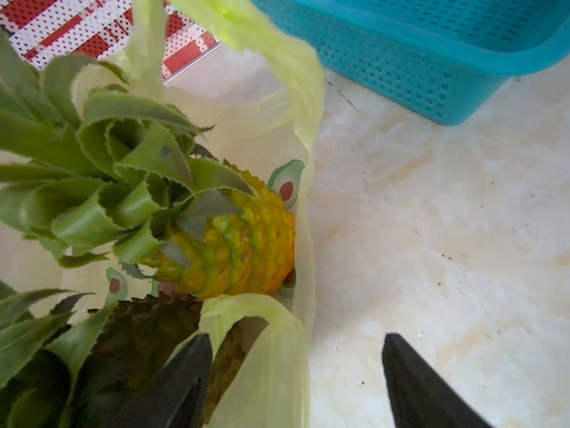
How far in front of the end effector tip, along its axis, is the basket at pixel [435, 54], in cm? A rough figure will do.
approximately 12 centimetres
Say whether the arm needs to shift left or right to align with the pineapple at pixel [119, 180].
left
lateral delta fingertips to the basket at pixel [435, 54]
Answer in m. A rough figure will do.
right by 0.09 metres
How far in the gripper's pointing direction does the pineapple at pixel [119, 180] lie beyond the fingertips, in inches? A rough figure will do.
approximately 1 inch
